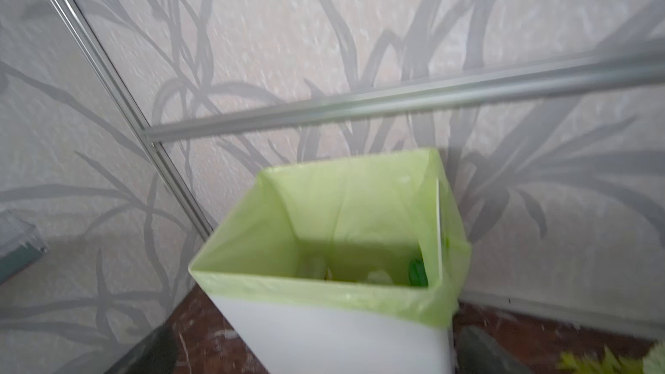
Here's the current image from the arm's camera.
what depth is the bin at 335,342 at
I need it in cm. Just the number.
31.5
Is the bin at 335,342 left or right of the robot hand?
right
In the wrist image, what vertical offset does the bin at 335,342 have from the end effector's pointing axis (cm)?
20.7 down
